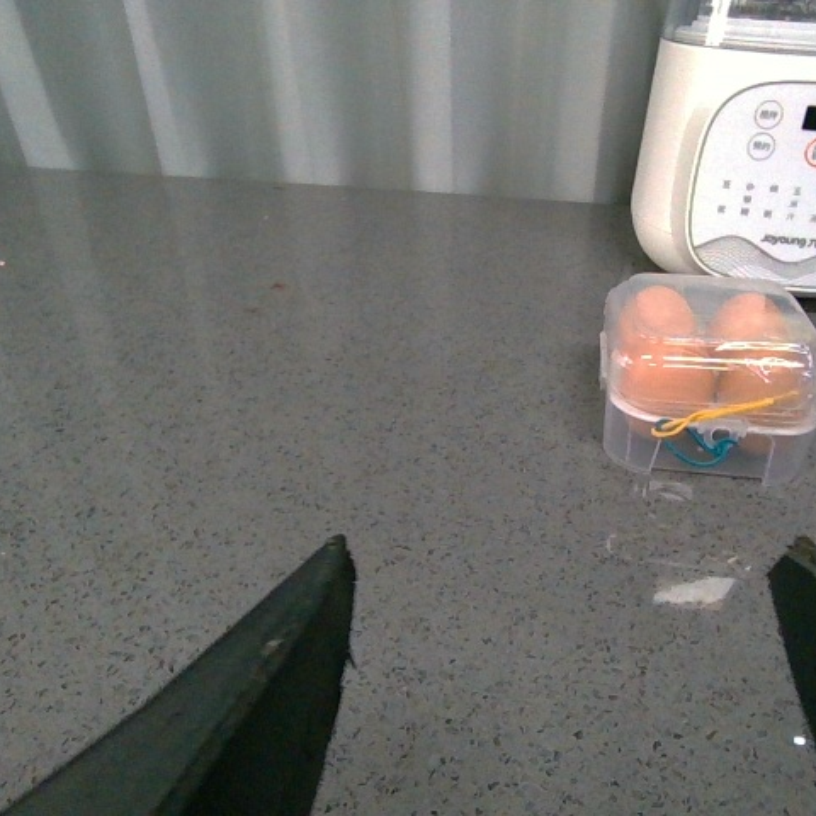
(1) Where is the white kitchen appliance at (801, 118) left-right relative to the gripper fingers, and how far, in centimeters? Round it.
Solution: Something like 18 centimeters to the right.
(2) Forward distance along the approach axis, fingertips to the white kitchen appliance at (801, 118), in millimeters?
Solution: Approximately 384 millimeters.
